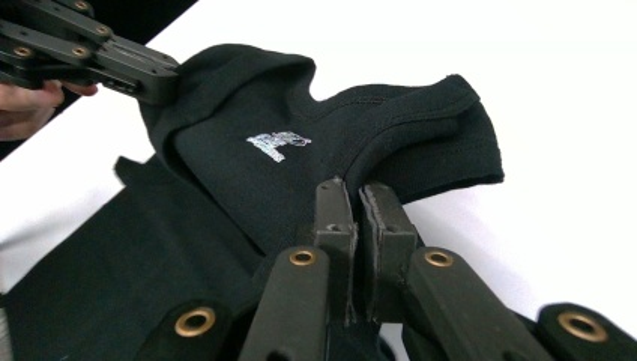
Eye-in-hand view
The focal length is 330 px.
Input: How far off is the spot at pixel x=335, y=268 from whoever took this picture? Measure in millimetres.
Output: Looks like 80 mm.
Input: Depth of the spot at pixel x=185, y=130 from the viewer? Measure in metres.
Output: 0.194 m or so.
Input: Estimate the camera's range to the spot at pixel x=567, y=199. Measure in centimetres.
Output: Looks like 19.0 cm.
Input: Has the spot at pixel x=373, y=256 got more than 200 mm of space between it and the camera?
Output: no
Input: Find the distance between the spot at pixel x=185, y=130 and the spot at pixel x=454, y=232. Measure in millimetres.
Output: That's roughly 175 mm.
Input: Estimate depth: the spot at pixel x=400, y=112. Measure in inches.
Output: Depth: 4.8 in.
